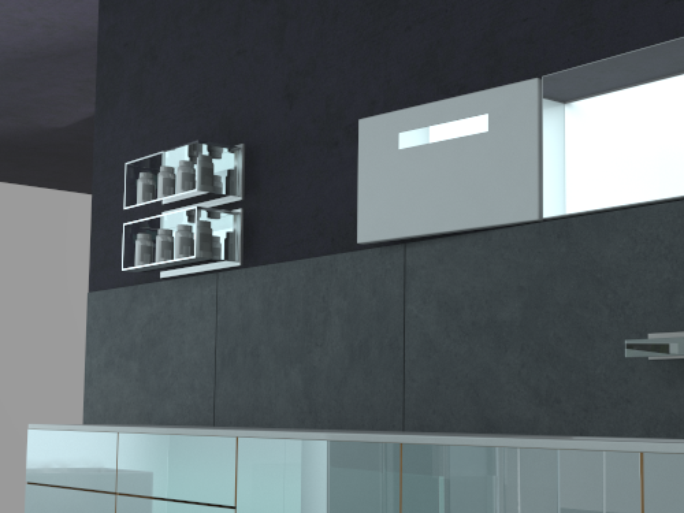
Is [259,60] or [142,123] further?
[142,123]

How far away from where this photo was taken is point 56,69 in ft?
30.8

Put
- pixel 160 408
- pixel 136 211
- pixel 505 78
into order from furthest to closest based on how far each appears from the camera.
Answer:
pixel 136 211 → pixel 160 408 → pixel 505 78

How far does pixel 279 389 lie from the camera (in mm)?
5611

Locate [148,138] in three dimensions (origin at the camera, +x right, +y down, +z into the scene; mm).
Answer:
(-1092, -662, 6839)

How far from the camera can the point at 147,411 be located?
21.4 ft

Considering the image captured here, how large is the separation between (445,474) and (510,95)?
1595 millimetres

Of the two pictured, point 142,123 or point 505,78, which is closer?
point 505,78

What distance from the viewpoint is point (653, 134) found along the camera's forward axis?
408 centimetres

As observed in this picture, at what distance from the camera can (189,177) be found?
6107 millimetres

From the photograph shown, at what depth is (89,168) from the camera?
1313 cm

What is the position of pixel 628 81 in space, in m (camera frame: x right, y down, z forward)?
(0.98, -0.60, 4.18)

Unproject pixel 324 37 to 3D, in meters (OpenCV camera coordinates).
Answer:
(-0.08, -1.01, 5.62)

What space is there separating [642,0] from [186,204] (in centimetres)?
282

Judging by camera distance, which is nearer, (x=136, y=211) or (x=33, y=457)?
(x=33, y=457)

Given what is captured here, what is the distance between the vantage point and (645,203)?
408 centimetres

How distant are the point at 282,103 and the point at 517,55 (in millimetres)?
1526

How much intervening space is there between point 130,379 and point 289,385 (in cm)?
149

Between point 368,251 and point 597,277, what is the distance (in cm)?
125

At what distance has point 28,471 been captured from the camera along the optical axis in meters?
5.96

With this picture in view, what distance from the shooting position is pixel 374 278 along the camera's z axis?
5.16m

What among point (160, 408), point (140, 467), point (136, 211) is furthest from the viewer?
point (136, 211)

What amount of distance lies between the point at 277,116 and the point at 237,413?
145 centimetres
